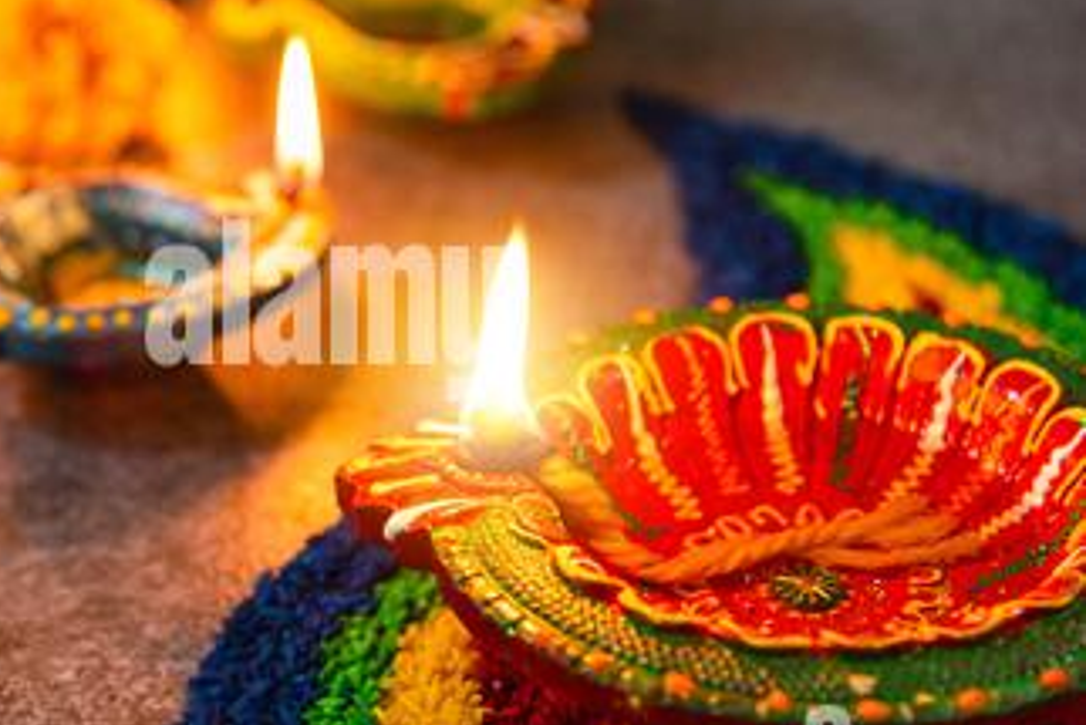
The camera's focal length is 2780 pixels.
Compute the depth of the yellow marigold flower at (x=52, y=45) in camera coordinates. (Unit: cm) 50.9 cm
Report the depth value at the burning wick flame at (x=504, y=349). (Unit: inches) 15.2 in
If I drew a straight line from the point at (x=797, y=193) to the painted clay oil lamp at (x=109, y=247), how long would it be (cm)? 13.2 cm
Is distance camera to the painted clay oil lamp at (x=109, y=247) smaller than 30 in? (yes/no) yes
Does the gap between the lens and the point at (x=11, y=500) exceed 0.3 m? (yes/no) yes
